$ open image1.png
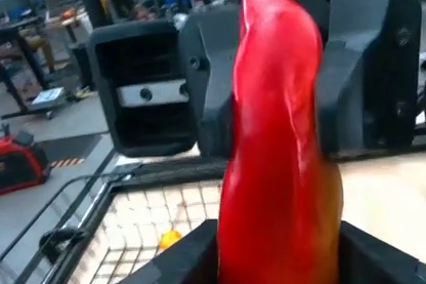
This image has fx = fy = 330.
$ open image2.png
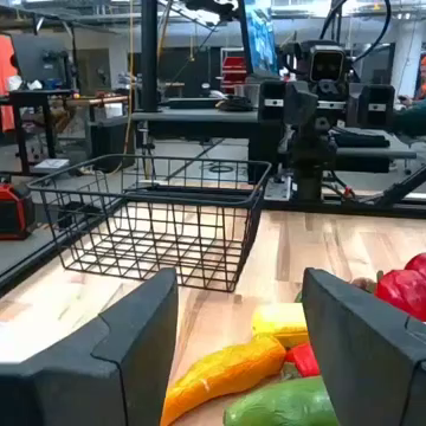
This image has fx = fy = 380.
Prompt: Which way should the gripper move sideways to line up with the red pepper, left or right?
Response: Right.

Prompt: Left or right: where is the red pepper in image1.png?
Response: Right.

